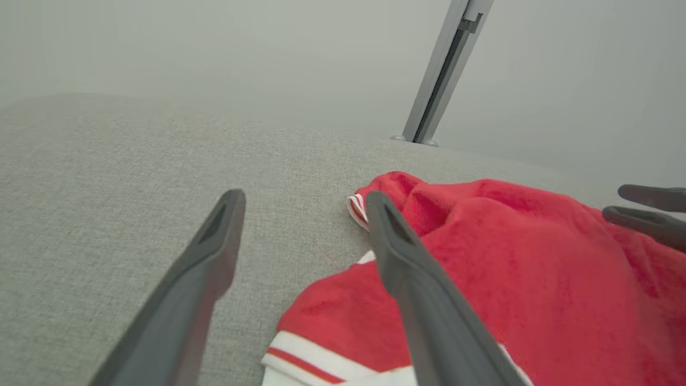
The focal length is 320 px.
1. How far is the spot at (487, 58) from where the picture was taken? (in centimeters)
64.1
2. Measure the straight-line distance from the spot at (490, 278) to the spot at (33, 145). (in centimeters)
37.5
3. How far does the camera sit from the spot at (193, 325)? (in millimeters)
63
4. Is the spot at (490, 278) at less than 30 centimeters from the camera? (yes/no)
Yes
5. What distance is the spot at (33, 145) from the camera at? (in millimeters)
254
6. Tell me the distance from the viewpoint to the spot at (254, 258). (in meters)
0.203
